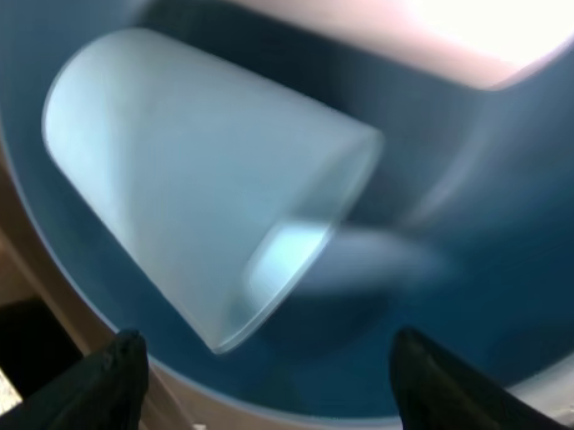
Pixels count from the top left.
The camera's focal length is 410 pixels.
Q: In which direction and by how much should the end effector translate sideways to align with the light-blue cup? I need it in centimeters.
A: 1.0 to the left
Q: To get my fingers lined up with the blue plate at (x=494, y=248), which way and how far do I move sideways? I need it in centimeters.
A: 7.3 to the right
Q: remaining fingertip advance to the blue plate? I need it in centimeters.
A: 3.6
Q: With 3.7 cm more along my pointing direction, would I still be short of the light-blue cup? Write 1 for yes and 0 for no.
A: 0
